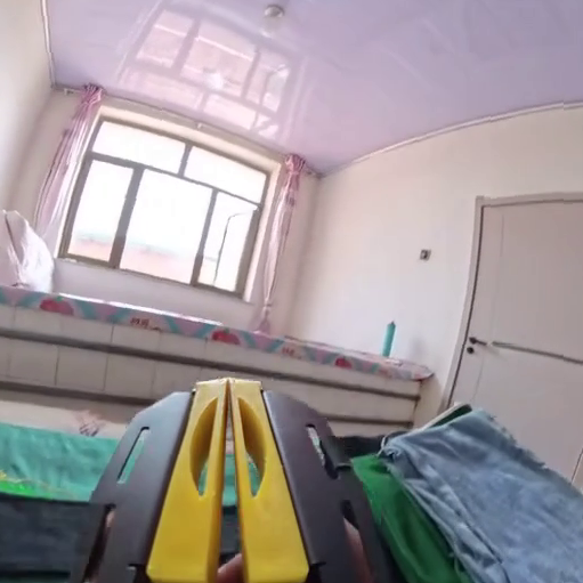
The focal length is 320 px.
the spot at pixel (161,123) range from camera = 3.27 m.
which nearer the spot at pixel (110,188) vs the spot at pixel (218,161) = The spot at pixel (110,188).
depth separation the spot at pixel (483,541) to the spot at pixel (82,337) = 0.89 m.
